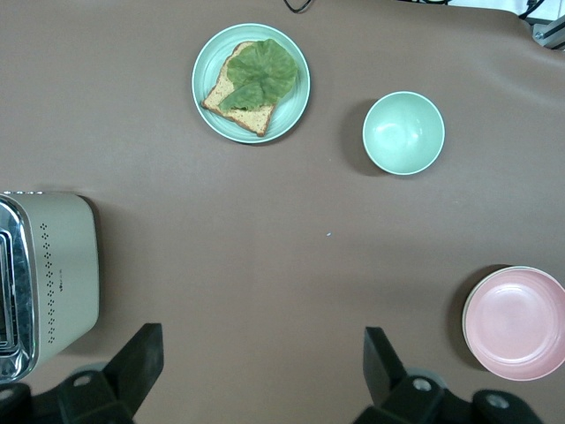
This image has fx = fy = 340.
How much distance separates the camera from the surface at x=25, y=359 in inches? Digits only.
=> 17.8
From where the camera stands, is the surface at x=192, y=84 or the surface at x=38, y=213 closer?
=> surface at x=38, y=213
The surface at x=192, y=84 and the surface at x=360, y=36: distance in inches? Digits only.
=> 11.9
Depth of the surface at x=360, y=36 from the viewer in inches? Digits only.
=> 23.4
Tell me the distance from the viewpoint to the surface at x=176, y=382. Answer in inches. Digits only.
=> 24.6
